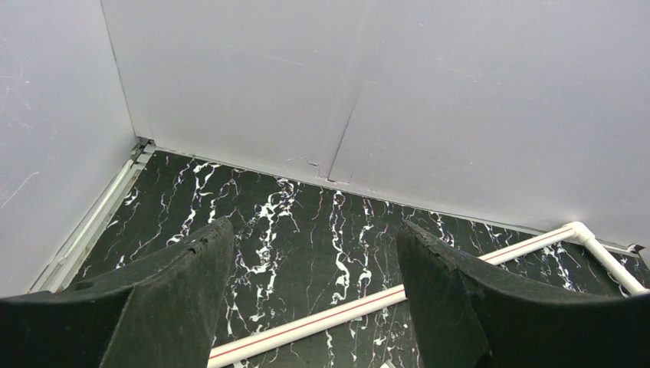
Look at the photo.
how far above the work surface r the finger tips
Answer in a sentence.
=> The fingertips are 37.8 centimetres off the work surface.
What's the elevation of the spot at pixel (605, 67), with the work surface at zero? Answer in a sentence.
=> The spot at pixel (605, 67) is 34.6 centimetres above the work surface.
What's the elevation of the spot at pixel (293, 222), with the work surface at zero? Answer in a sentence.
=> Relative to the work surface, the height of the spot at pixel (293, 222) is 0.0 centimetres.
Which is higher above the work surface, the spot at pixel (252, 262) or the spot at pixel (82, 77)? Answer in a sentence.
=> The one that's higher is the spot at pixel (82, 77).
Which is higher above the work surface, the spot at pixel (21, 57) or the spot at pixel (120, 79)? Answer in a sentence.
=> Of the spot at pixel (21, 57) and the spot at pixel (120, 79), the spot at pixel (21, 57) is higher.
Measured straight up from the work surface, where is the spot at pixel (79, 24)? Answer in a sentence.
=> Relative to the work surface, the height of the spot at pixel (79, 24) is 24.3 centimetres.
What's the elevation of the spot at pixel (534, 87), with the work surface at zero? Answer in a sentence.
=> The spot at pixel (534, 87) is 29.1 centimetres above the work surface.
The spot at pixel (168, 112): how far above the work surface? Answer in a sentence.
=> Measured up from the work surface, the spot at pixel (168, 112) is at 7.7 centimetres.
